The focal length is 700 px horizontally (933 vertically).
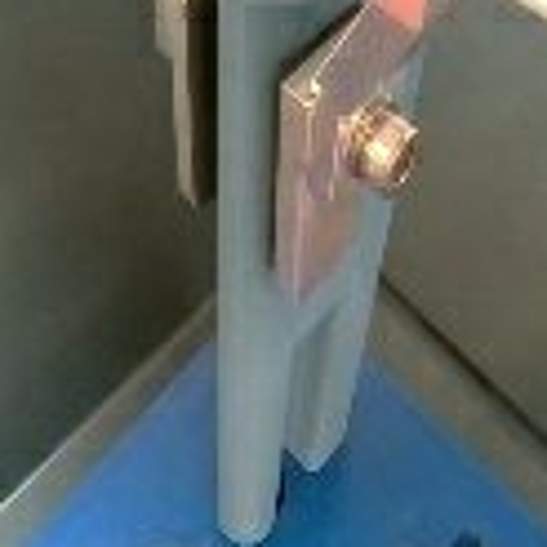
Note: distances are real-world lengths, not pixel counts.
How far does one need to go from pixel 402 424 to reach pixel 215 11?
6.14 inches

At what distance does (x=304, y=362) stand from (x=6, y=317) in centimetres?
12.7

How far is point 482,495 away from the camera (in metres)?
0.239

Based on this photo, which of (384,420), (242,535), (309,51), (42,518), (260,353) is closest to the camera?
(309,51)

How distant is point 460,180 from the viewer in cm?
32.2

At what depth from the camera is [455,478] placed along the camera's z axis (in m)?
0.242

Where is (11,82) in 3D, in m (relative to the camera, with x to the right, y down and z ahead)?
(-0.091, -0.050, 0.239)

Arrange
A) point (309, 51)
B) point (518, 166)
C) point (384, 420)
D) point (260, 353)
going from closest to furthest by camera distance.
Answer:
point (309, 51)
point (260, 353)
point (384, 420)
point (518, 166)

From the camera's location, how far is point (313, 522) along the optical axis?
23.3 centimetres

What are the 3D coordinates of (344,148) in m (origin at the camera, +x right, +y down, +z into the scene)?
(0.012, -0.015, 0.117)

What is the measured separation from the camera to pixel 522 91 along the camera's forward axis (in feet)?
1.013

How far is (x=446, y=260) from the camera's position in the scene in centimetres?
32.4

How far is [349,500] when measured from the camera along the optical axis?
237 millimetres

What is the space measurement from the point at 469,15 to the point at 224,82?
0.228m

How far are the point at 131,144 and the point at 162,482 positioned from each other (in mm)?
105

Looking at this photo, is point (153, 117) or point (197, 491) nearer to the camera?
point (197, 491)

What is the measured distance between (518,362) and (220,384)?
177 mm

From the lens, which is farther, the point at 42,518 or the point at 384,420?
the point at 42,518

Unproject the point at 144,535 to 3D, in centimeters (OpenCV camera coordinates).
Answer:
(-4.3, 6.6, 22.7)

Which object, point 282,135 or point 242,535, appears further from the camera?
point 242,535

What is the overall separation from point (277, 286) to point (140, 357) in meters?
0.175

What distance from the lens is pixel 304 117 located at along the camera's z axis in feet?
0.365

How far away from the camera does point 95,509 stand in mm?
230
